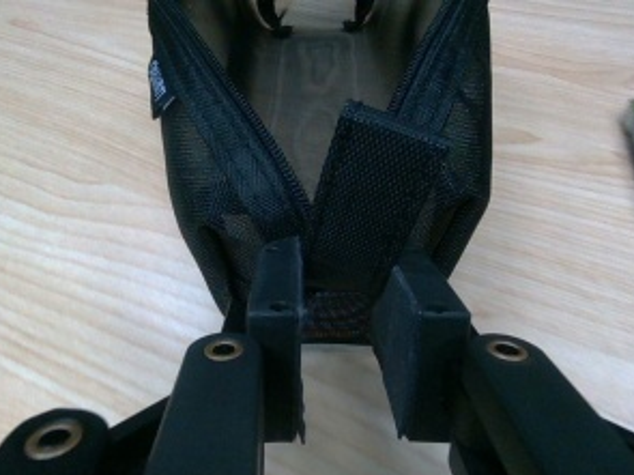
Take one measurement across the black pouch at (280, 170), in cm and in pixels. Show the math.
Real size ≈ 6.5 cm
Endpoints: (168, 170), (488, 170)
Apparent size = 488 - 168 = 320 px
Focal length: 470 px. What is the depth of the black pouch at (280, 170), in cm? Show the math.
Distance = focal length · real size / apparent size = 470 · 6.5 / 320 = 9.5 cm
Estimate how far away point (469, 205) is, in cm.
9.4
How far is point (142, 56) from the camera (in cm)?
25.4
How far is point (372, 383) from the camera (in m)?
0.137
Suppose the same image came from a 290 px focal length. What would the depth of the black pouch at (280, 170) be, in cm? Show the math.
Distance = focal length · real size / apparent size = 290 · 6.5 / 320 = 5.9 cm
